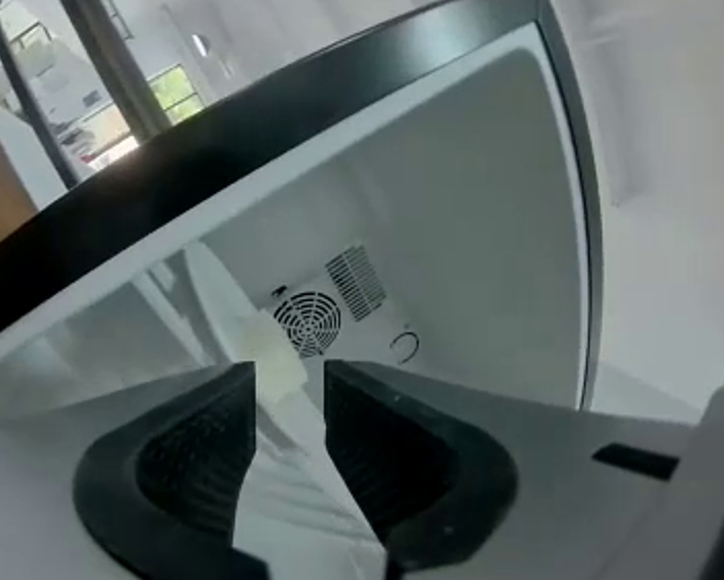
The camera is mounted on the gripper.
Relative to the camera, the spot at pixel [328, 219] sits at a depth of 30.1 cm.
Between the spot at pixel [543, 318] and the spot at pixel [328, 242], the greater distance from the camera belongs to the spot at pixel [328, 242].
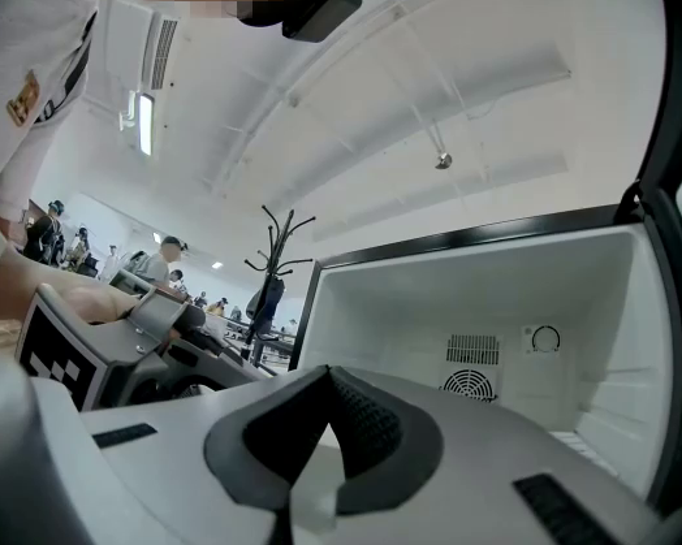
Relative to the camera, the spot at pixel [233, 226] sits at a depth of 519.1 cm.
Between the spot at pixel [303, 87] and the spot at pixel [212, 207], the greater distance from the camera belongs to the spot at pixel [212, 207].
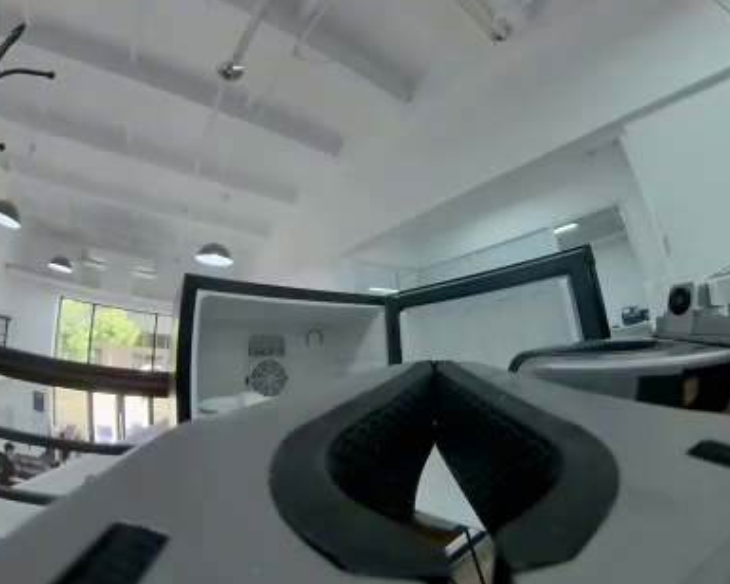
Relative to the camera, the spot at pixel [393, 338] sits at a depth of 77.5 cm.
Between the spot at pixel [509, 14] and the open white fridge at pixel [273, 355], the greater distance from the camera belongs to the spot at pixel [509, 14].
